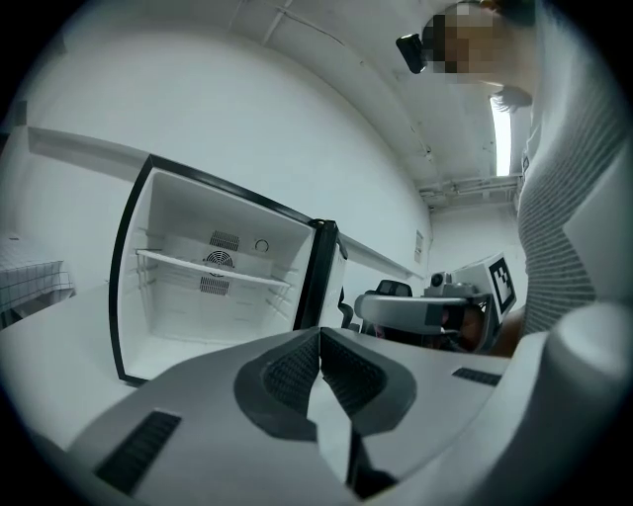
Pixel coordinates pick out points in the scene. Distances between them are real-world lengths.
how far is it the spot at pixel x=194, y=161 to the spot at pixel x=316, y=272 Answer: 92.3 cm
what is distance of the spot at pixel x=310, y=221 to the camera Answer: 37.2 cm
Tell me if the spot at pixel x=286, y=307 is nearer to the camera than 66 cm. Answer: yes
